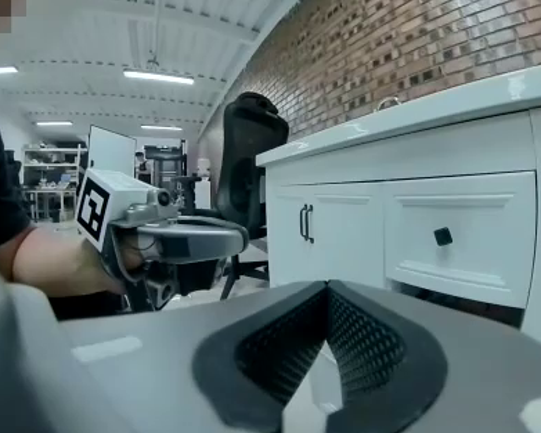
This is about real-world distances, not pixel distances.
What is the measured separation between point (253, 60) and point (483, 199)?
3.054 m

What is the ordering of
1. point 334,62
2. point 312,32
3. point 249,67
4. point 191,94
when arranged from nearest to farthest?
1. point 334,62
2. point 312,32
3. point 249,67
4. point 191,94

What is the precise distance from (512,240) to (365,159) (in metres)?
0.338

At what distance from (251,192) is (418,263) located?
36.84 inches

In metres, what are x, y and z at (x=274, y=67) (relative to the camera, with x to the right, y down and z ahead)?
(-0.029, -1.510, 1.822)

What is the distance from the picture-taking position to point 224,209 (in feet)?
3.572

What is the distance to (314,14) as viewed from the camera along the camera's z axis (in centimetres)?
114.1

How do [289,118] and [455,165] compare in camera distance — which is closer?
[455,165]

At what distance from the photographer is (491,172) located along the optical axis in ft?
0.646

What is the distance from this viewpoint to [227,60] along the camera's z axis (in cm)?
318.6

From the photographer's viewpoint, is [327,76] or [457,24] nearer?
[457,24]

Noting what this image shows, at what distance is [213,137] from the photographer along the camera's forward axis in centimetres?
410.3

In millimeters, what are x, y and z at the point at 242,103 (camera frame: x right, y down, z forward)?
(-170, -592, 1027)

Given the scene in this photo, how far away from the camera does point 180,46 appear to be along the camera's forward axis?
276.6 cm

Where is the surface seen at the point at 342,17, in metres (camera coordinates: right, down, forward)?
(0.386, -1.268, 0.907)

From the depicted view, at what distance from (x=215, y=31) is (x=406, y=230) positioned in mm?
3299

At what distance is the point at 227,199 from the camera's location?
43.02 inches

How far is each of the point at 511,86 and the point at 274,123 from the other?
114.9cm

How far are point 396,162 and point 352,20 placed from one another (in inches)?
46.72

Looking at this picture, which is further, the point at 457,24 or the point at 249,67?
the point at 249,67

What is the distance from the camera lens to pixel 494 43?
0.935 ft

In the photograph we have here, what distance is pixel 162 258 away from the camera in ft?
0.702

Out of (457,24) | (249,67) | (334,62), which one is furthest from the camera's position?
(249,67)
